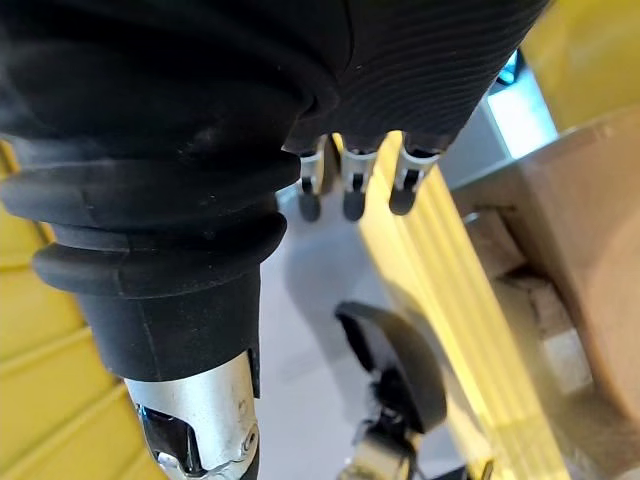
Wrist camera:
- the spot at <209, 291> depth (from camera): 6.9 cm
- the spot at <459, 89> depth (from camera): 7.4 cm
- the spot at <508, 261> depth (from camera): 48.5 cm
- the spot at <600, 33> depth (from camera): 43.0 cm
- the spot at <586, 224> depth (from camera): 45.4 cm
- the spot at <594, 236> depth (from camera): 45.6 cm
